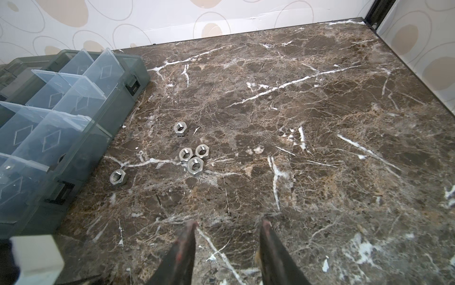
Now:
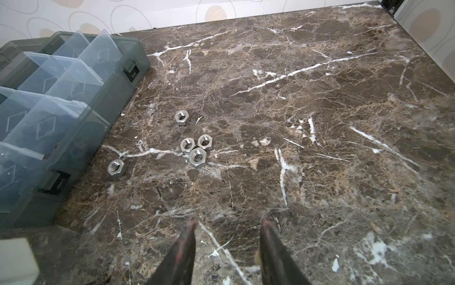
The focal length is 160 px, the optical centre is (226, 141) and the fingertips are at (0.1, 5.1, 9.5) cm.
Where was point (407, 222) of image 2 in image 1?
[391, 223]
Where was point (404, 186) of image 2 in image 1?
[387, 189]
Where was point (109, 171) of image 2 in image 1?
[111, 181]
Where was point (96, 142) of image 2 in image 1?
[98, 153]
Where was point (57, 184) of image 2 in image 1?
[62, 194]
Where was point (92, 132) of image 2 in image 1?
[95, 143]
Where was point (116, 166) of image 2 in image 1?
[118, 176]
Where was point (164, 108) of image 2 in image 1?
[163, 120]
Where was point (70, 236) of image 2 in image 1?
[73, 244]
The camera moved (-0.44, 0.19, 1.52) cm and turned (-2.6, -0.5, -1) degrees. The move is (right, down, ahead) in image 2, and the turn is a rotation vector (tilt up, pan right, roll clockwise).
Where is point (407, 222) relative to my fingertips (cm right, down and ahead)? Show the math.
Same point in image 1: (391, 223)
Lens distortion: small
Corrected for the turn = (391, 223) rotated by (2.6, 0.5, 1) degrees = (389, 218)
Disparity in x = 389 − 407 = -18 px
Pixels from centre = 389 − 226 = 163 px
Depth = (focal length × move right − pixels from centre × move ahead) / disparity = (160 × (-0.44) − 163 × 1.52) / (-18) = (-70.4 − 247.76) / (-18) = -318.16 / (-18) = 17.7 cm
Right of the camera ≈ 20.2 cm
Down from the camera ≈ 8.5 cm
Offset = (right, down, depth) − fingertips = (20.2, 8.5, 17.7) − (0.1, 5.1, 9.5) = (20.1, 3.4, 8.2) cm
If I closed now, would that point be between the fingertips? no
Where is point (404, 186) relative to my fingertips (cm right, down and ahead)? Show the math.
Same point in image 1: (387, 189)
Lens distortion: small
Corrected for the turn = (387, 189) rotated by (2.6, 0.5, 1) degrees = (387, 184)
Disparity in x = 387 − 404 = -17 px
Pixels from centre = 387 − 226 = 161 px
Depth = (focal length × move right − pixels from centre × move ahead) / disparity = (160 × (-0.44) − 161 × 1.52) / (-17) = (-70.4 − 244.72) / (-17) = -315.12 / (-17) = 18.5 cm
Right of the camera ≈ 20.7 cm
Down from the camera ≈ 4.9 cm
Offset = (right, down, depth) − fingertips = (20.7, 4.9, 18.5) − (0.1, 5.1, 9.5) = (20.6, -0.2, 9.0) cm
If I closed now, would that point be between the fingertips? no
